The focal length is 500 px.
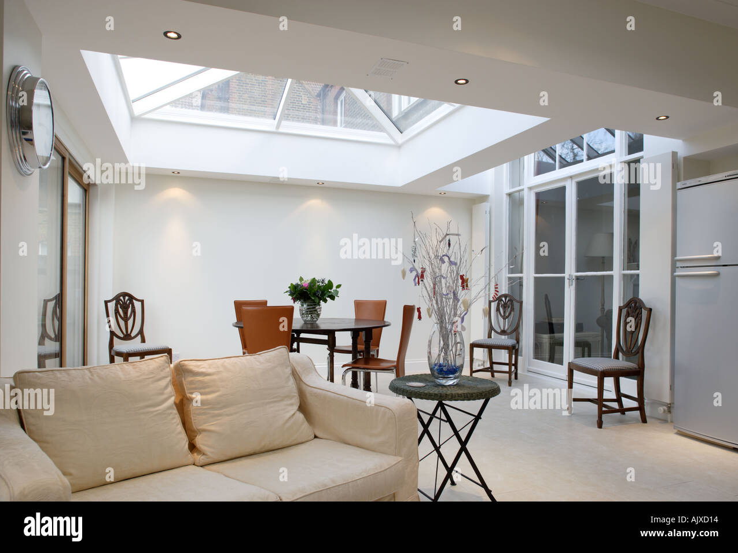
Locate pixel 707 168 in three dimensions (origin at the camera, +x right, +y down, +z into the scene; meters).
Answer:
(2.96, -0.94, 4.32)

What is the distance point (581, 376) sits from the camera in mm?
5588

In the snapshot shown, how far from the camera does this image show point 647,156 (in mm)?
4622

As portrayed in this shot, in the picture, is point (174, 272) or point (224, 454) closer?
point (224, 454)

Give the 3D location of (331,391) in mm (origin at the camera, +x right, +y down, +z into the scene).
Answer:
(-173, 538, 2313)

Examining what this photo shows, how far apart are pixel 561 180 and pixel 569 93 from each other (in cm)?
291

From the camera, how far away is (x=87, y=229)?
5646mm

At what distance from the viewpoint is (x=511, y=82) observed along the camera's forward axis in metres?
3.17

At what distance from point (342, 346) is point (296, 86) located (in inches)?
116

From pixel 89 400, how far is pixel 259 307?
7.54 feet

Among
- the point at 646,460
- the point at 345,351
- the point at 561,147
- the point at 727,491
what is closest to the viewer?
the point at 727,491

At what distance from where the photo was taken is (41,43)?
265 centimetres

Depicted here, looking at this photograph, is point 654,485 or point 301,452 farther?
point 654,485

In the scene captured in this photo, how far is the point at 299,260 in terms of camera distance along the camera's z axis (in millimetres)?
6586

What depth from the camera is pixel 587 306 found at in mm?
5564

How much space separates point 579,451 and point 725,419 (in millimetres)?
1068

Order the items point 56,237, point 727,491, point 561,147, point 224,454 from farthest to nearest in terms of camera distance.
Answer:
point 561,147, point 56,237, point 727,491, point 224,454

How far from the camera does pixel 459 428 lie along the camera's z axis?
12.9ft

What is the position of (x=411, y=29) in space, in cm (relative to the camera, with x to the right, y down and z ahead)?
(23, -135, 271)

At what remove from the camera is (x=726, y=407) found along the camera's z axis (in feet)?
11.5

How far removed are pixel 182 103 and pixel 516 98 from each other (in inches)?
153

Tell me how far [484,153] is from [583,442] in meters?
2.81

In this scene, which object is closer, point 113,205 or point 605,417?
point 605,417
